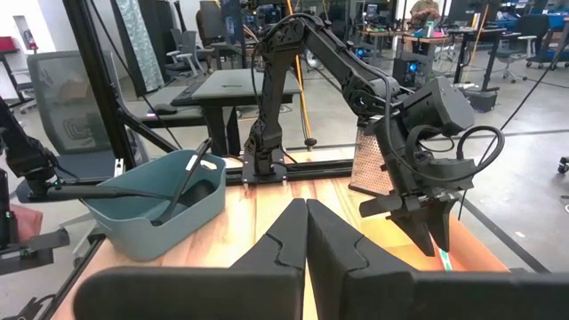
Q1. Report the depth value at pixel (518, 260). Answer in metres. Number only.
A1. 1.623

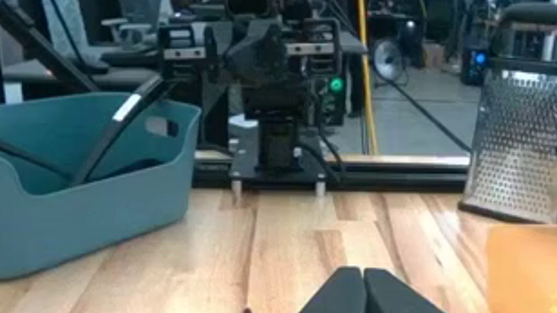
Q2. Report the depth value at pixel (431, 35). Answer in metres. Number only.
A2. 6.388

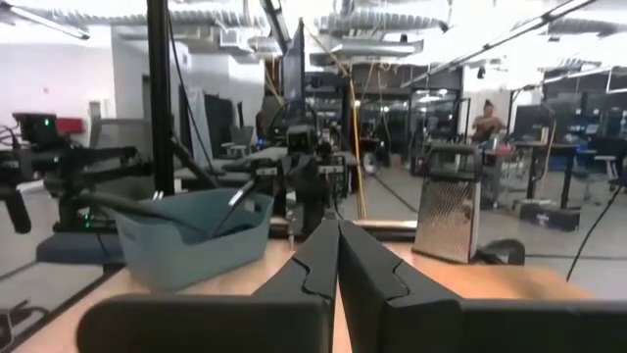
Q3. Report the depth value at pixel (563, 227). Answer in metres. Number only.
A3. 3.683

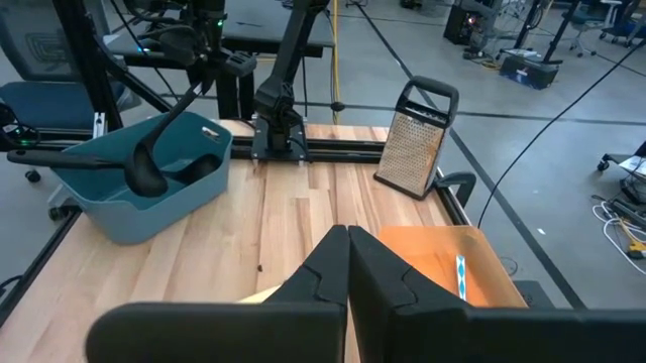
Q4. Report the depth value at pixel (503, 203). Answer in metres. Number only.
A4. 2.140

